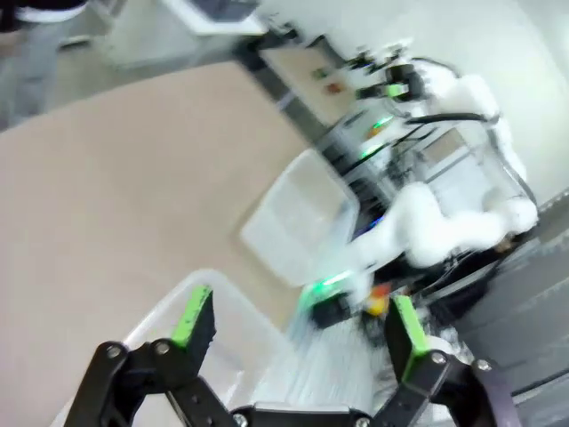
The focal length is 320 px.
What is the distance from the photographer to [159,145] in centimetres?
60.8

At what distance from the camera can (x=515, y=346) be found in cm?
223.0

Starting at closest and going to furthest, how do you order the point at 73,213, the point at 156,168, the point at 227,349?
the point at 73,213 < the point at 227,349 < the point at 156,168

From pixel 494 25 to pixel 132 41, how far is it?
9.121ft

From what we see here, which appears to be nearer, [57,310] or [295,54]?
[57,310]

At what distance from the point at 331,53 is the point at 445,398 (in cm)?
286.5

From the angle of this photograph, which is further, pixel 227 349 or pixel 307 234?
pixel 307 234

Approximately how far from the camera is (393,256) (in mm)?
892

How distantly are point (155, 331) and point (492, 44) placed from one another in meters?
2.962

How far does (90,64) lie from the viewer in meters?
1.621

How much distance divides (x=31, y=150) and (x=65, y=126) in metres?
0.087

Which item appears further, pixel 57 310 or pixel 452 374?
pixel 57 310

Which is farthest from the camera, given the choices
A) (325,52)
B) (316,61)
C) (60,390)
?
(325,52)

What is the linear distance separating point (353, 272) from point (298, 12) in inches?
99.09

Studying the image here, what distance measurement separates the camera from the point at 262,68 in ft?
7.741

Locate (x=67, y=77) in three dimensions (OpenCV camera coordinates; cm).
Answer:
(-126.7, -81.7, 145.0)

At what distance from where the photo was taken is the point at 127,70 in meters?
1.824

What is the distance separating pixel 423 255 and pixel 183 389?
2.640 ft

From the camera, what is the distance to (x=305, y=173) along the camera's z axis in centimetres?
95.4

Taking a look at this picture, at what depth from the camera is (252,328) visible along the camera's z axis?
54.7 cm

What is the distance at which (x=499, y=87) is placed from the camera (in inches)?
85.26

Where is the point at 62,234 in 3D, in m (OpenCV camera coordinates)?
(-0.320, 0.023, 0.389)

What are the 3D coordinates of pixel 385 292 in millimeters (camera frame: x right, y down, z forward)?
(344, 253, 1048)
